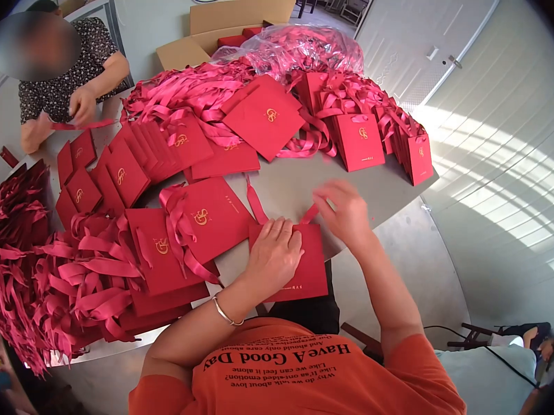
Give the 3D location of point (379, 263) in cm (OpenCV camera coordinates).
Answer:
(16.8, 9.1, 31.3)

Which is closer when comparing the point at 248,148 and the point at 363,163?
the point at 248,148

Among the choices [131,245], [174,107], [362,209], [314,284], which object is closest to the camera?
[131,245]

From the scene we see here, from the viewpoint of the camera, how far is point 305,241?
0.39 meters

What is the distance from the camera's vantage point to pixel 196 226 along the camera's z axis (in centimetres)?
33.1

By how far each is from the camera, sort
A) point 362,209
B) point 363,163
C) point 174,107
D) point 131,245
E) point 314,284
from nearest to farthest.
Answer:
point 131,245
point 362,209
point 314,284
point 174,107
point 363,163

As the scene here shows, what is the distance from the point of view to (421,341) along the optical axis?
0.22 m

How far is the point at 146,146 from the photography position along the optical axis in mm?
340

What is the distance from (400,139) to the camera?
0.52 metres

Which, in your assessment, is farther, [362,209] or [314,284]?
[314,284]

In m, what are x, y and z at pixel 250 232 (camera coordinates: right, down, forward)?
(-0.047, 0.045, 0.373)

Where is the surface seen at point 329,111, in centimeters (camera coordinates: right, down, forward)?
(13.0, -23.8, 47.8)

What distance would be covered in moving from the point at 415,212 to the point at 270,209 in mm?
1592

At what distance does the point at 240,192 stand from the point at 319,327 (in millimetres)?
426

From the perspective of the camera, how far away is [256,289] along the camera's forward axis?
0.30 metres

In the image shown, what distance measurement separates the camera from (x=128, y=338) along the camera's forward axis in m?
0.21

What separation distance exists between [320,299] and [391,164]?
435 mm

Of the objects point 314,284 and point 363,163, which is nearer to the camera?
point 314,284

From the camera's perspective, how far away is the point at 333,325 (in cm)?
51.4

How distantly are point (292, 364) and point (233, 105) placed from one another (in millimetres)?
497

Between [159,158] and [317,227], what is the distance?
1.071ft

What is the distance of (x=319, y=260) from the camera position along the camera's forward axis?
380 millimetres

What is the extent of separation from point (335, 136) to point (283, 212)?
0.757 feet
